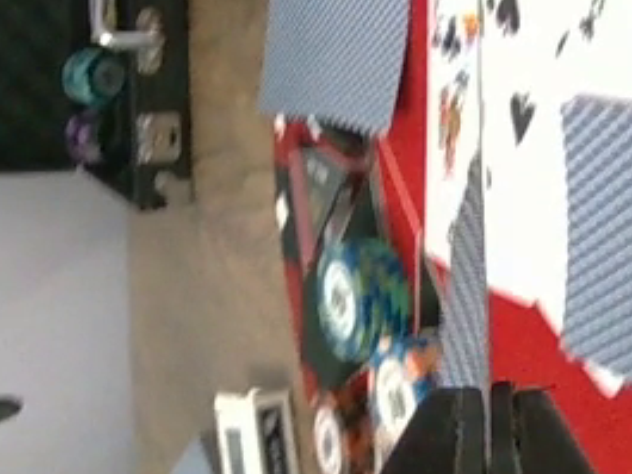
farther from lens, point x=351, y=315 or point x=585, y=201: point x=351, y=315
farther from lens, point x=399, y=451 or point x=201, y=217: point x=201, y=217
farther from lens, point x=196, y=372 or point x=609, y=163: point x=196, y=372
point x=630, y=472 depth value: 8.6 inches
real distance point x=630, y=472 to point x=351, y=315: 4.9 inches
